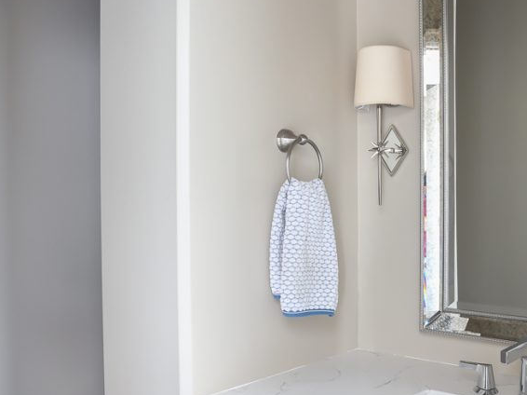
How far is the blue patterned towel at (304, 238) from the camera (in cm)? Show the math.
Edges: (303, 180), (303, 316)
Real size ≈ 35.6 cm
Apparent size = 316 − 180 = 136 px
Focal length ≈ 700 px
Distance from the camera = focal length × real size / apparent size = 700 × 35.6 / 136 = 183.2 cm
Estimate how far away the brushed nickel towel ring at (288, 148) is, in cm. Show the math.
Edges: (280, 129), (321, 179)
Real size ≈ 17.1 cm
Apparent size = √((321 − 280)² + (179 − 129)²) = 65 px
Distance from the camera = focal length × real size / apparent size = 700 × 17.1 / 65 = 184.2 cm
